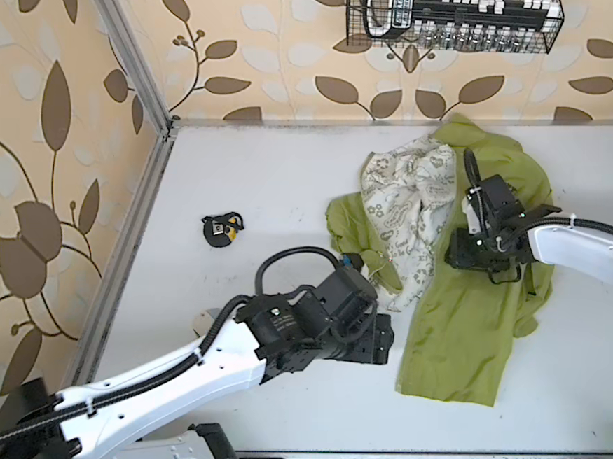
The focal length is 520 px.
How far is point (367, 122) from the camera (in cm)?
125.9
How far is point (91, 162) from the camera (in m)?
0.984
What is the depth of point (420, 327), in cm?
91.1
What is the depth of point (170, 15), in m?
1.044
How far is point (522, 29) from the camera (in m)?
0.876
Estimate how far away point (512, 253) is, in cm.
71.6
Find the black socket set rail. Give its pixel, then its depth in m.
(455, 16), 0.860 m
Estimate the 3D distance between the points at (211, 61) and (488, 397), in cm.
86.4
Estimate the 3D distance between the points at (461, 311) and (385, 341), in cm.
24.8
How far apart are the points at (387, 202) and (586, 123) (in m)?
0.564
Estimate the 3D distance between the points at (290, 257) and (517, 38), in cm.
53.2
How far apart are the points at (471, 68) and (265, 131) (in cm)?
50.1
